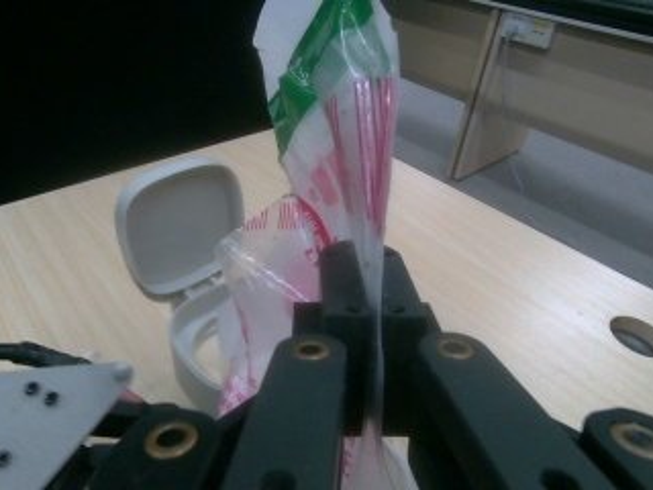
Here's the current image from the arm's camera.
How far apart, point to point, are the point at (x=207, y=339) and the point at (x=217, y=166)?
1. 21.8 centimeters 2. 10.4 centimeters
2. 10.4 centimeters
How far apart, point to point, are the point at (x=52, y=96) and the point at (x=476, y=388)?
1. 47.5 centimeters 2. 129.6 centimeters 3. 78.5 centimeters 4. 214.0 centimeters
3. 78.5 centimeters
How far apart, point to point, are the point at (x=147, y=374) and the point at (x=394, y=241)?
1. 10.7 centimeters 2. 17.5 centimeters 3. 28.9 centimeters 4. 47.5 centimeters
3. 28.9 centimeters
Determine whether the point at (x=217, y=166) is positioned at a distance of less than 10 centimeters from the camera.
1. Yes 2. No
2. No
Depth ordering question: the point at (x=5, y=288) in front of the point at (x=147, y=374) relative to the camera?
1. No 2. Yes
1. No
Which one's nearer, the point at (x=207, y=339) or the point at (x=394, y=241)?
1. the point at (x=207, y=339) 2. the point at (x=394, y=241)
1. the point at (x=207, y=339)
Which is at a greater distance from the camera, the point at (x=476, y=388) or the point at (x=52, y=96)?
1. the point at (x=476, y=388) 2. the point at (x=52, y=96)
2. the point at (x=52, y=96)
